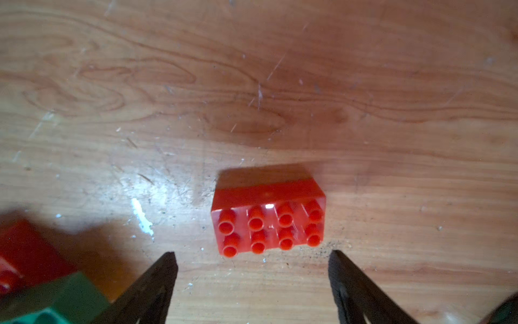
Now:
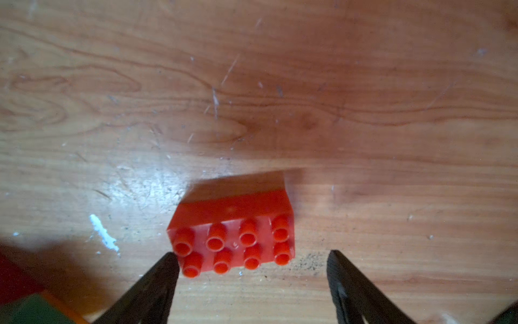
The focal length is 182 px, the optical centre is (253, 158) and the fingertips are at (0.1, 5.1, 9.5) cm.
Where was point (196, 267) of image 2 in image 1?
[235, 247]
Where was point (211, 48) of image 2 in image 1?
[262, 48]
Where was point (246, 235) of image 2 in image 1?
[285, 216]
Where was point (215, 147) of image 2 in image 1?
[255, 137]
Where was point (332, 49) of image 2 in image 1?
[365, 53]
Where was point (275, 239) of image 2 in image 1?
[309, 220]
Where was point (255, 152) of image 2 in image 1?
[290, 142]
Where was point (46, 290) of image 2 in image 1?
[77, 274]
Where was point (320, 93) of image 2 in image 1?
[352, 91]
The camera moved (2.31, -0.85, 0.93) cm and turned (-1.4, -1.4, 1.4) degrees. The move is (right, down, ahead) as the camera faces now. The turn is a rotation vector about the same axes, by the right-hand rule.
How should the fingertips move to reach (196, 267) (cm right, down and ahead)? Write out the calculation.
Match in image 1: (235, 247)
Lens distortion: small
Without the rotation = (235, 247) rotated by (1.4, 1.4, -1.4) degrees = (242, 242)
Shift in x = 242 - 196 = 46 px
Pixels from centre = 242 - 253 = -11 px
Depth = (focal length * move right - pixels from centre * move ahead) / shift = (182 * 2.31 - (-11) * 0.93) / 46 = (420.42 - (-10.23)) / 46 = 430.65 / 46 = 9.4 cm
Right of the camera ≈ -3.0 cm
Down from the camera ≈ 5.2 cm
From the fingertips = (right, down, depth) - fingertips = (-3.0, 5.2, 9.4) - (0.1, 5.1, 9.5) = (-3.1, 0.1, -0.1) cm
Between the fingers? maybe
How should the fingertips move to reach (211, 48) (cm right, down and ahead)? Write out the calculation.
Match in image 1: (262, 48)
Lens distortion: small
Without the rotation = (262, 48) rotated by (1.4, 1.4, -1.4) degrees = (264, 41)
Shift in x = 264 - 211 = 53 px
Pixels from centre = 264 - 253 = 11 px
Depth = (focal length * move right - pixels from centre * move ahead) / shift = (182 * 2.31 - 11 * 0.93) / 53 = (420.42 - 10.23) / 53 = 410.19 / 53 = 7.7 cm
Right of the camera ≈ -1.8 cm
Down from the camera ≈ -4.3 cm
From the fingertips = (right, down, depth) - fingertips = (-1.8, -4.3, 7.7) - (0.1, 5.1, 9.5) = (-1.9, -9.4, -1.8) cm
Between the fingers? no
